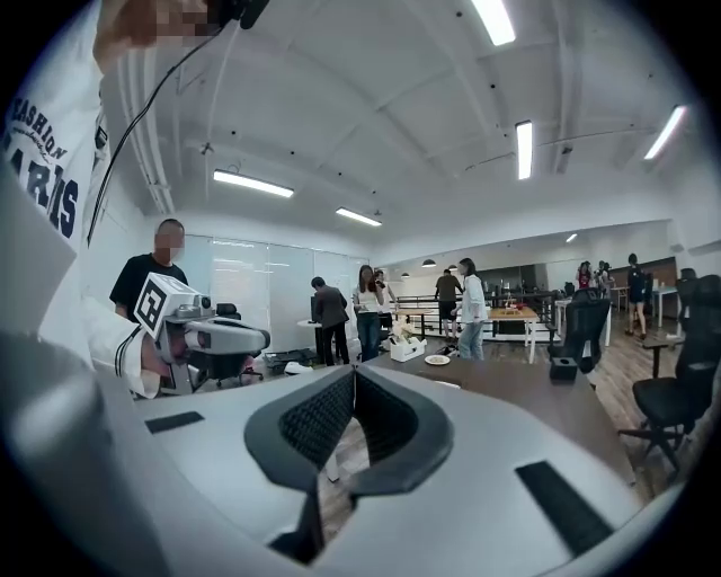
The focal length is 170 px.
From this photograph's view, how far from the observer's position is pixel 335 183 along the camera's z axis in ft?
10.96

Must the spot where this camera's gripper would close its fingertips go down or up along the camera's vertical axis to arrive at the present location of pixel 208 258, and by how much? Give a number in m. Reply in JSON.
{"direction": "up", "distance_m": 0.545}

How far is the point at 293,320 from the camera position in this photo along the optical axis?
3.57 meters

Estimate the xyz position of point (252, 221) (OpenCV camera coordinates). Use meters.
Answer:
(-2.302, -1.382, 3.240)

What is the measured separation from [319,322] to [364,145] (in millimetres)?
3300

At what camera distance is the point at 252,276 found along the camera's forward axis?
3146mm

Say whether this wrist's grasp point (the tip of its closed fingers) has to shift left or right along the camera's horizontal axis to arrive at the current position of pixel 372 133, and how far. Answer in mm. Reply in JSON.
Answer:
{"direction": "right", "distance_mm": 240}

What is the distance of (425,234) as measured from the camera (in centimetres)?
436.3

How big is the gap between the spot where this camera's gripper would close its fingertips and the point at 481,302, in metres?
2.33

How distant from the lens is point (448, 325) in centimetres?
377.3

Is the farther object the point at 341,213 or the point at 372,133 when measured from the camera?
the point at 341,213

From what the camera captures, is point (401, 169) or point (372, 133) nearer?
point (372, 133)

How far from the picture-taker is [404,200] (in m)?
4.23

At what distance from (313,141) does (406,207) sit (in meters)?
3.12

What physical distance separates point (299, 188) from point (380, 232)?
2.97m

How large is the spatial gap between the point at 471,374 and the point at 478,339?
1680 mm

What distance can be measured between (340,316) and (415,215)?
11.829 ft

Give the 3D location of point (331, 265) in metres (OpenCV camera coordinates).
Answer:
(-0.724, -0.524, 4.542)

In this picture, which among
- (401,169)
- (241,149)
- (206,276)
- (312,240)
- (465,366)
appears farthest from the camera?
(312,240)

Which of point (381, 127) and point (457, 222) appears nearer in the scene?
point (381, 127)

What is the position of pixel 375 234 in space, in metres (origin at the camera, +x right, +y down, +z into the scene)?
(0.587, -1.701, 5.655)

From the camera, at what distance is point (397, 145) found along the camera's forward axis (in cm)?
255.9

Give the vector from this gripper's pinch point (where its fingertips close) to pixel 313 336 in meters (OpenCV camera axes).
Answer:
(-1.044, 1.162, 3.723)

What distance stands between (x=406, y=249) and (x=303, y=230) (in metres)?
2.92

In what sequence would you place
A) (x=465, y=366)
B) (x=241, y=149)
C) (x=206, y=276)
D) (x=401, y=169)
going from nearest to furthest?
(x=465, y=366), (x=241, y=149), (x=206, y=276), (x=401, y=169)

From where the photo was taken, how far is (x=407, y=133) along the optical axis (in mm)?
2265

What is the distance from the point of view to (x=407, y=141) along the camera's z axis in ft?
7.97
